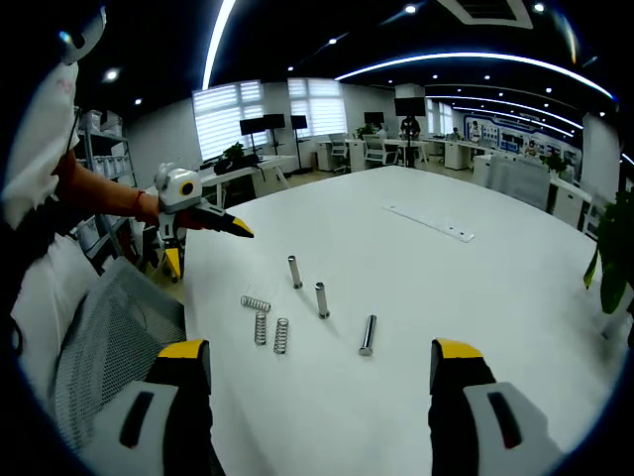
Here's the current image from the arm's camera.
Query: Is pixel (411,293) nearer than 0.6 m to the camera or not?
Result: Yes.
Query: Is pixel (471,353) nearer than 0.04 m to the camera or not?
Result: No.
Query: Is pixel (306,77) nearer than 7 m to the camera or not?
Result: Yes.
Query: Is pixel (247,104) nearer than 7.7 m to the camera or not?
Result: Yes.
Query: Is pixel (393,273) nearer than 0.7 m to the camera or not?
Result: Yes.
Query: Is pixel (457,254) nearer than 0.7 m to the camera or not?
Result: Yes.
